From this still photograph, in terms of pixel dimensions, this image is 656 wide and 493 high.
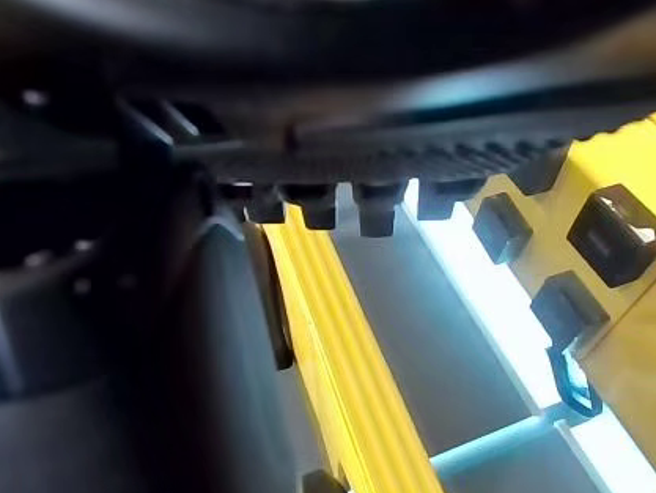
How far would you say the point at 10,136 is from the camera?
0.203 feet

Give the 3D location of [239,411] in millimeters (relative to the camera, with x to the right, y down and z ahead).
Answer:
(-13, 24, 68)

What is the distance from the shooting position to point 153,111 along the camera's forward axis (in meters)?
0.061

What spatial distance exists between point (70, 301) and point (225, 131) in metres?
0.030

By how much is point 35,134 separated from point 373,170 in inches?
1.90

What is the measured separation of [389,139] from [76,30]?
0.137 ft

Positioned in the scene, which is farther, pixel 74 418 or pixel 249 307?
pixel 249 307

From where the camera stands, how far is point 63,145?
0.202ft

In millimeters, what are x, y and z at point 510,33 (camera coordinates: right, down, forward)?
(21, -25, 57)

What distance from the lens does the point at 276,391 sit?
8.4 centimetres

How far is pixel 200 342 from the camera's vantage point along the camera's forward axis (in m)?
0.061

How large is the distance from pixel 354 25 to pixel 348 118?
0.011 meters

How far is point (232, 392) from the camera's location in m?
0.066

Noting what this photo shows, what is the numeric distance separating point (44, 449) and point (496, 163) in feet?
0.232

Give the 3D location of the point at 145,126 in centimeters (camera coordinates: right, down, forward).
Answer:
(-2.4, -1.6, 6.2)

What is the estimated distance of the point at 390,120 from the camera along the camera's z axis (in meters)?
0.064

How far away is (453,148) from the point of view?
0.070 meters

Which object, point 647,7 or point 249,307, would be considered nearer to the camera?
point 647,7

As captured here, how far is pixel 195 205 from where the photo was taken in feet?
0.218

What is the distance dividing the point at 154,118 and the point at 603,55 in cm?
5.6
